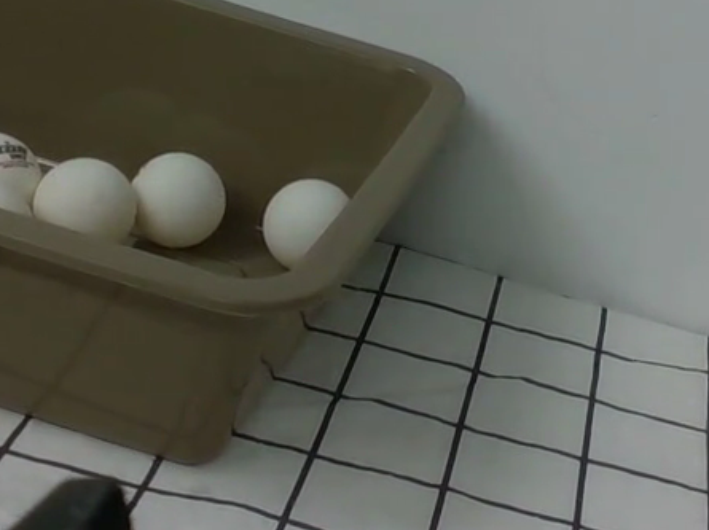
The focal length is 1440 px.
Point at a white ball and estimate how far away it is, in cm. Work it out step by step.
Location: (182, 196)
Edge pixels: (137, 200), (225, 200)
Size in the image = 225 − 137 = 88 px
Actual size ≈ 3.6 cm
Depth = focal length × actual size ÷ size in the image = 1440 × 3.6 ÷ 88 = 58.9 cm
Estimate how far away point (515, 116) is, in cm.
62.3
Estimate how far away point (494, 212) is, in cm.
64.5
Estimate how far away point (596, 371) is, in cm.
59.9
